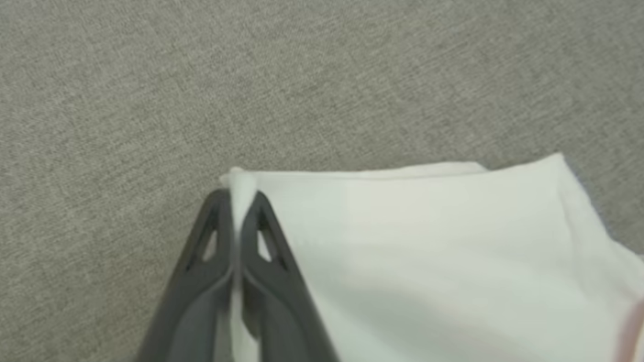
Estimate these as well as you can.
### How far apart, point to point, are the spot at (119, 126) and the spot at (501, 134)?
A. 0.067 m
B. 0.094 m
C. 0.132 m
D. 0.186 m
C. 0.132 m

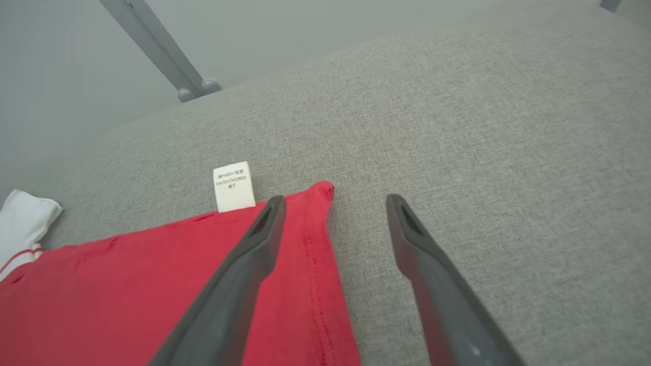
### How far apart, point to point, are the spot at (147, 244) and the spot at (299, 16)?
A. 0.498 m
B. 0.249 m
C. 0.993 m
A. 0.498 m

